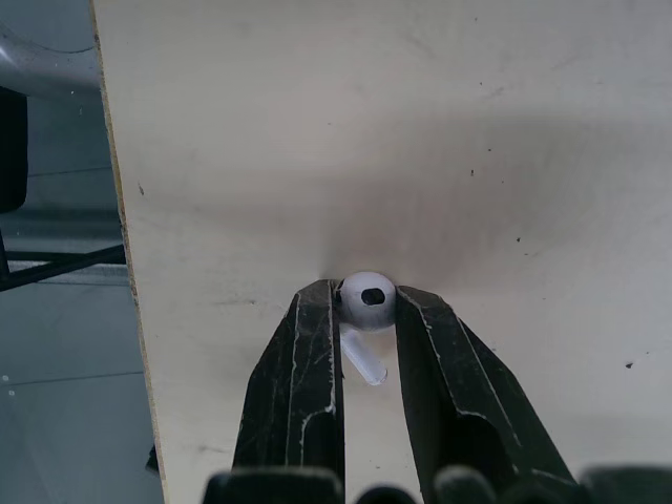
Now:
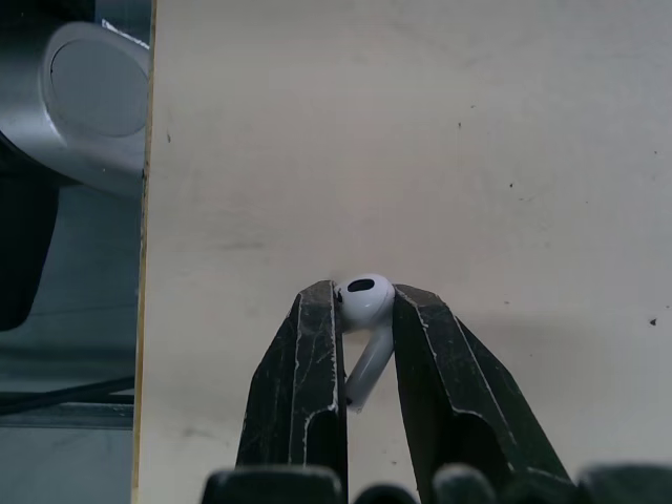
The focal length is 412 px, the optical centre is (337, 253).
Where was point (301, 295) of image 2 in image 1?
on the gripper
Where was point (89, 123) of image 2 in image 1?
[35, 34]
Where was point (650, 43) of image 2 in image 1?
out of view
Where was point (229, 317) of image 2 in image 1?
[226, 367]
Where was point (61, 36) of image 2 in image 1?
out of view
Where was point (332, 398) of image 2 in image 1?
on the gripper
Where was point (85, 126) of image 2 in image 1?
[31, 39]
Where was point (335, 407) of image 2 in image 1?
on the gripper
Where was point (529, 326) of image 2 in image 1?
hidden
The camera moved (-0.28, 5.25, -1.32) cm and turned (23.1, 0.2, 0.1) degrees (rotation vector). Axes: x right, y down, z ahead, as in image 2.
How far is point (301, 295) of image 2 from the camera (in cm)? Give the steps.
Same point in image 1: it moves with the camera, so can't triangulate
Depth by eye ≈ 9.3 cm
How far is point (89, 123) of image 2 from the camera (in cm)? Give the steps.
Same point in image 1: (35, 34)
Lens distortion: small
Corrected for the turn = (35, 34) rotated by (-23.1, -0.2, -0.1) degrees = (67, 218)
Disparity in y = 218 - 123 = 95 px
Pixels from centre = 218 - 253 = -35 px
Depth = (focal length · move down - pixels from centre · move ahead) / disparity = (412 · 5.25 - (-35) · (-1.32)) / 95 = (2163 - 46.2) / 95 = 2116.8 / 95 = 22.3 cm
